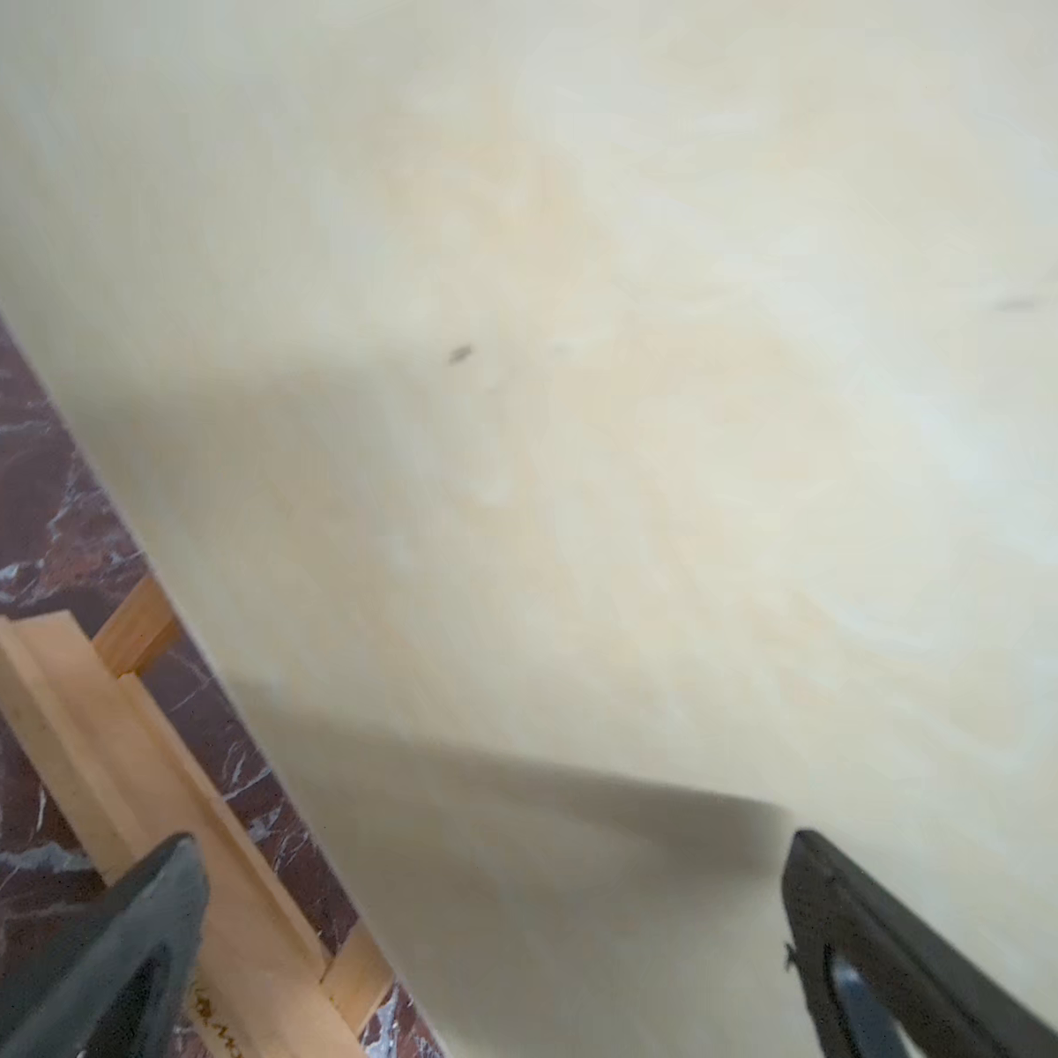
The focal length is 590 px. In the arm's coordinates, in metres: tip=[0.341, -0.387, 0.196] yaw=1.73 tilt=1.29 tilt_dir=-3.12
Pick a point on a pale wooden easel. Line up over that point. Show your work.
Pale wooden easel: at (283, 1001)
Going straight down, the gripper lands at: (396, 944)
Offset right in the image ≈ -0.011 m
Offset up in the image ≈ 0.001 m
Image right, in the arm's axes = (cos(yaw), sin(yaw)) = (cos(1.73), sin(1.73)) = (-0.159, 0.987)
Image up, in the arm's axes = (-sin(yaw), cos(yaw)) = (-0.987, -0.159)
Move = offset right × image right + offset up × image up = -0.011 × (-0.159, 0.987) + 0.001 × (-0.987, -0.159) = (0.001, -0.011) m
Goal = tip + move = (0.341, -0.387) + (0.001, -0.011) = (0.342, -0.398) m
Length of the move = √(0.001² + (-0.011)²) = 0.011 m
Lined up before the move (within 0.02 m)? 0.011 < 0.02, so yes
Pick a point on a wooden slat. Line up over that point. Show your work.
Wooden slat: at (360, 975)
Going straight down, the gripper lands at: (396, 944)
Offset right in the image ≈ 0.009 m, ignoring height (the point only appears left of the landing spot because of the viewpoint)
Offset up in the image ≈ 0.007 m, ignoring height (the point only appears below the landing spot because of the viewpoint)
Image right, in the arm's axes = (cos(yaw), sin(yaw)) = (cos(1.73), sin(1.73)) = (-0.159, 0.987)
Image up, in the arm's axes = (-sin(yaw), cos(yaw)) = (-0.987, -0.159)
Move = offset right × image right + offset up × image up = 0.009 × (-0.159, 0.987) + 0.007 × (-0.987, -0.159) = (-0.008, 0.008) m
Goal = tip + move = (0.341, -0.387) + (-0.008, 0.008) = (0.333, -0.379) m
Length of the move = √((-0.008)² + 0.008²) = 0.011 m
Lined up before the move (within 0.02 m)? 0.011 < 0.02, so yes
